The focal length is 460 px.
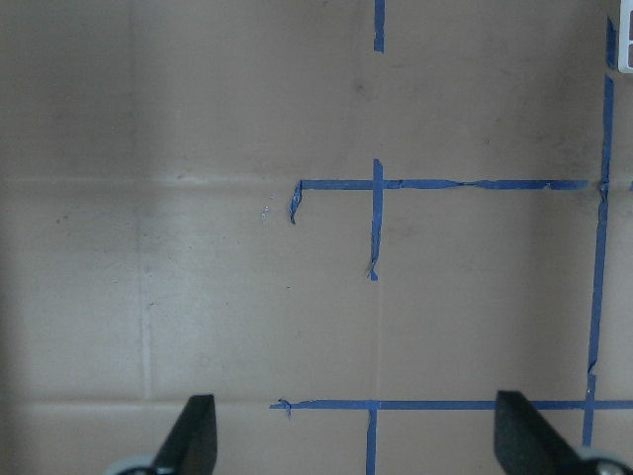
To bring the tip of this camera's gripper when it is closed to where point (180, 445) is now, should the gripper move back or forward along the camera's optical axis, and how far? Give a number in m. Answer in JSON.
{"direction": "back", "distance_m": 0.045}

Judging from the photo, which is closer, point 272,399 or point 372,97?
point 372,97

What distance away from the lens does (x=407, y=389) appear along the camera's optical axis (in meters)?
0.506

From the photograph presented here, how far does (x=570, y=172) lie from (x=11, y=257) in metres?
0.600

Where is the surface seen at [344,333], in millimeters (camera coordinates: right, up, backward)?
(28, -105, -499)

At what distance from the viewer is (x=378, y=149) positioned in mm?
480

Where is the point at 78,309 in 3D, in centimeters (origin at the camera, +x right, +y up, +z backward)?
(-25.9, -7.8, -49.6)

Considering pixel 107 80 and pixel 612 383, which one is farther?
pixel 612 383

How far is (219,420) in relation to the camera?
1.671ft

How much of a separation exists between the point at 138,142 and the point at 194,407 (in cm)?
40.3

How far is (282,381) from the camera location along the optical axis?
0.505m

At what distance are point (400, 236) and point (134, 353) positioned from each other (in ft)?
1.035

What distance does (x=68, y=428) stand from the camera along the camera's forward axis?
511mm

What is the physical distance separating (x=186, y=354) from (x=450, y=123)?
0.374 m

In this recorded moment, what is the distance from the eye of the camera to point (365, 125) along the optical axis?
1.566 feet

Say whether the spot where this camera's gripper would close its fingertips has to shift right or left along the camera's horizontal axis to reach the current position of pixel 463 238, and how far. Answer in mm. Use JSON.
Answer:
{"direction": "right", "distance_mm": 142}

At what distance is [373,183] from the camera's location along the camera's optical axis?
0.483 m

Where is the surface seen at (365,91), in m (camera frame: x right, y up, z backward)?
(0.048, 0.150, -0.474)

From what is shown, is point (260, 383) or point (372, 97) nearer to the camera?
point (372, 97)

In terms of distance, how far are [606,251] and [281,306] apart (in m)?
0.353

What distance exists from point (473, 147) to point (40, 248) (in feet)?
1.544

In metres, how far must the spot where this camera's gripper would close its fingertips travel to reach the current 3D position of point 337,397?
0.366

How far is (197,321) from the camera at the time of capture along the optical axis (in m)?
0.498

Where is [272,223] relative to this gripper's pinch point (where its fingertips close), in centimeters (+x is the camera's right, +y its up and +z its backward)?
(-6.1, 7.3, -32.7)

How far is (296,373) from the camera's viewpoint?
50.4 cm
